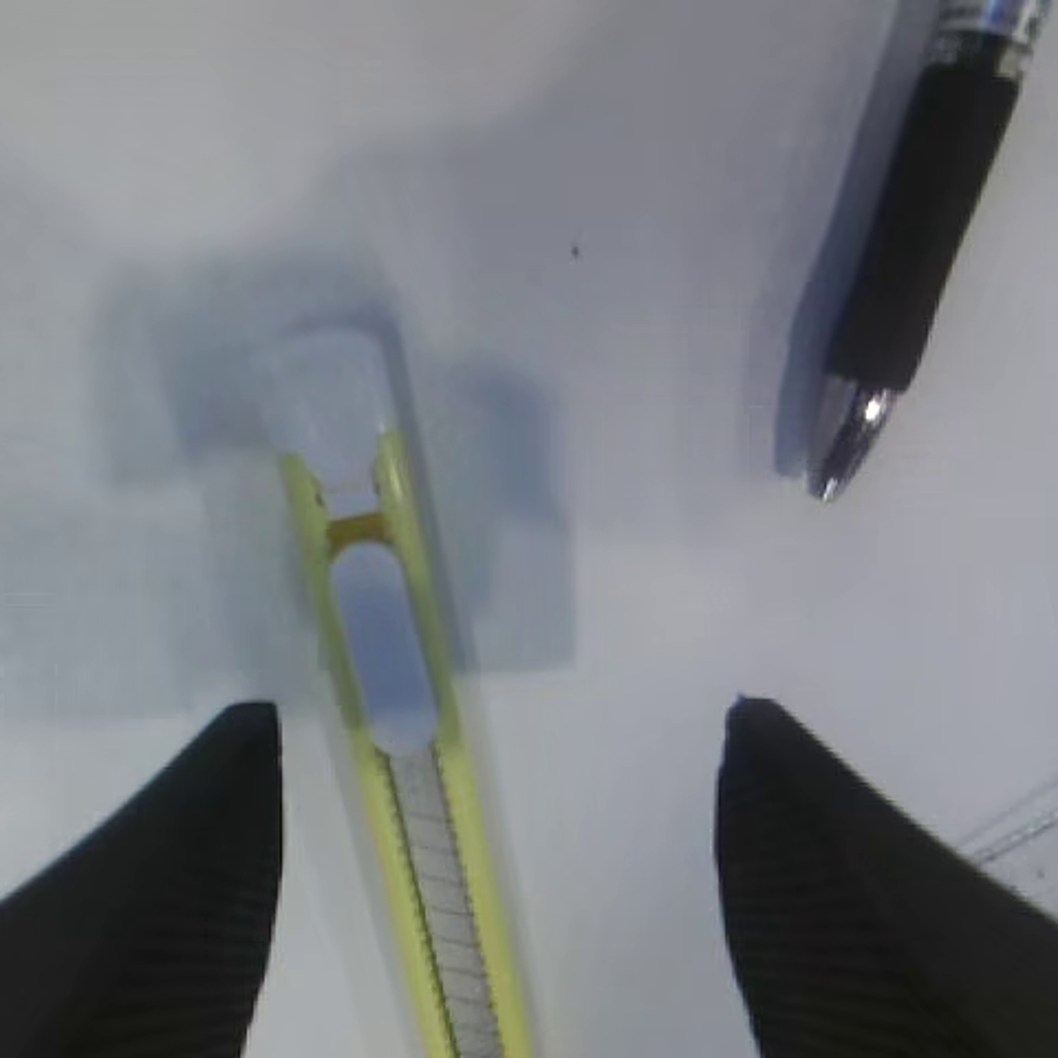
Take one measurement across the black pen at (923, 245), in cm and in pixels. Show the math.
Physical size ~ 1.1 cm
Endpoints: (872, 227), (955, 257)
Apparent size = sqrt((955 - 872)**2 + (257 - 227)**2) = 88 px
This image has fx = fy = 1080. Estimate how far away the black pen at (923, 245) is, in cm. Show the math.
Distance from the camera = focal length * physical size / apparent size = 1080 * 1.1 / 88 = 13.5 cm
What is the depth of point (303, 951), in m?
0.155
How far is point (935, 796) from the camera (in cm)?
16.5
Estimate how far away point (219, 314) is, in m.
0.133
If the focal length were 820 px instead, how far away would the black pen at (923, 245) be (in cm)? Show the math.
Distance from the camera = focal length * physical size / apparent size = 820 * 1.1 / 88 = 10.3 cm
